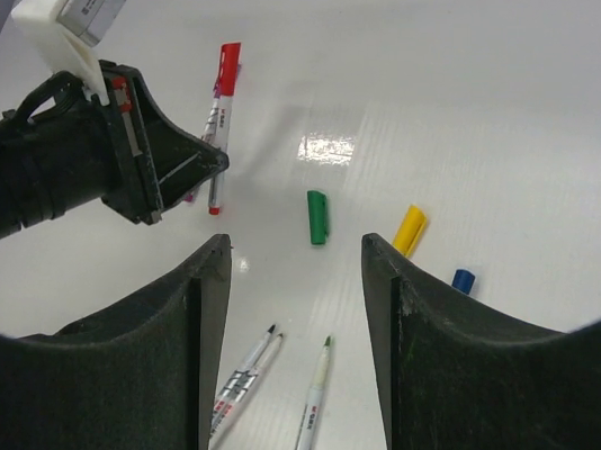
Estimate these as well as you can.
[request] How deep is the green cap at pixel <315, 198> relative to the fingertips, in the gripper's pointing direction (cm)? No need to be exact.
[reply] 13 cm
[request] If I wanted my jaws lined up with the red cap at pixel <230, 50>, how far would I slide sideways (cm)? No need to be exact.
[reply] Left 6 cm
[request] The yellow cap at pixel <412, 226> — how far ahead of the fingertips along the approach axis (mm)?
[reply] 92 mm
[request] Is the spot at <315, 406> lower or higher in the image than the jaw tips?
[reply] Lower
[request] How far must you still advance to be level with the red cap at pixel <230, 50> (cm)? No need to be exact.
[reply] 29 cm
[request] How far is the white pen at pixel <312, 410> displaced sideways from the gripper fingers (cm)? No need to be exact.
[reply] Right 1 cm
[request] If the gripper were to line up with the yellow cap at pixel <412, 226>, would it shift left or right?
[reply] Right
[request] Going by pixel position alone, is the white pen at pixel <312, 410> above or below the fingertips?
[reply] Below
